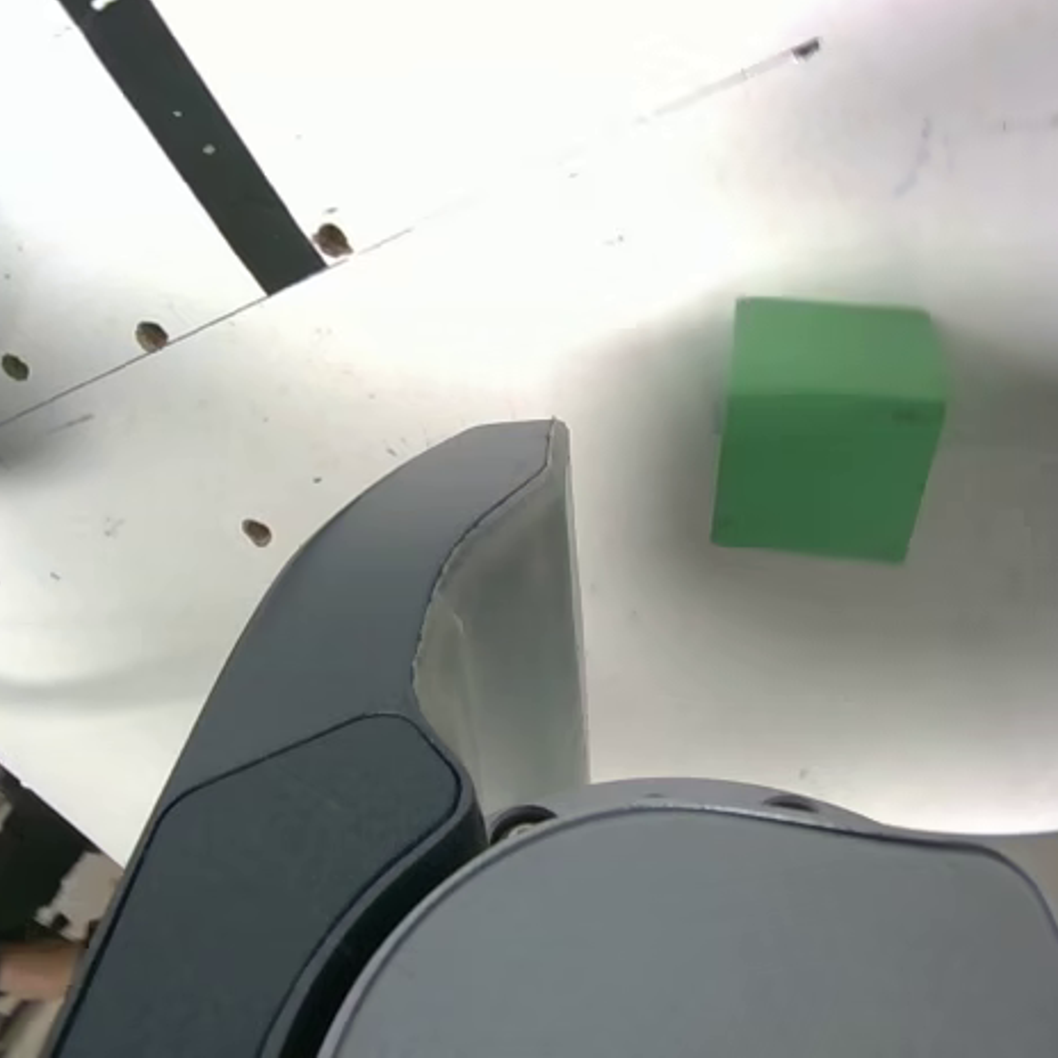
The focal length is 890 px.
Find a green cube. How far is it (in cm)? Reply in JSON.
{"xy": [840, 386], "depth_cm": 16.6}
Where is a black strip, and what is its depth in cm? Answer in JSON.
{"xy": [131, 37], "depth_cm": 19.0}
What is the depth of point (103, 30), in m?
0.190
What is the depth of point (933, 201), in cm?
17.6
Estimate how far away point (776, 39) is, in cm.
16.5
